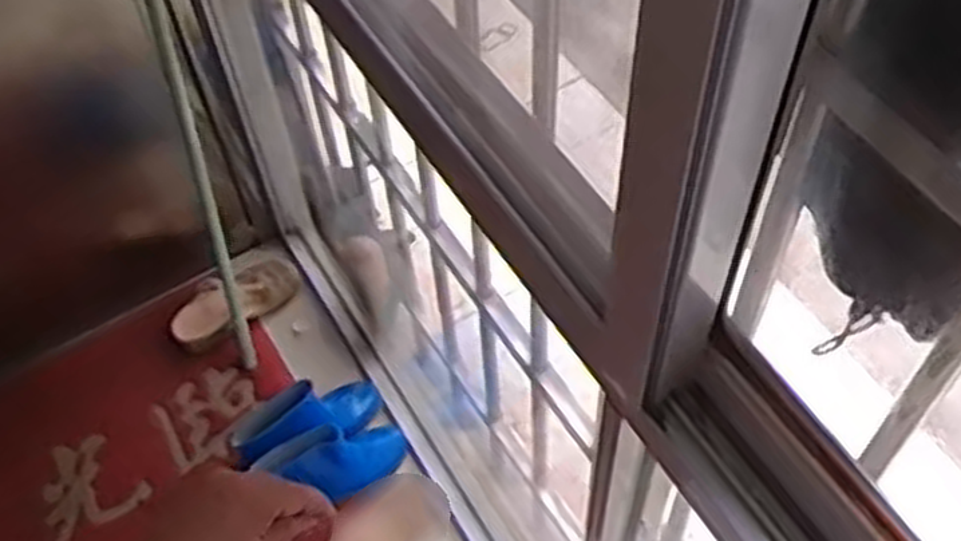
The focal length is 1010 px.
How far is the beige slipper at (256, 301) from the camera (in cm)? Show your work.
Edges: (172, 336), (295, 267)
Real size across the line of sight: about 23.7 cm
Size in the image = sqrt((295 - 172)^2 + (336 - 267)^2) = 141 px
Distance from the camera = focal length * real size / size in the image = 1010 * 23.7 / 141 = 169.8 cm
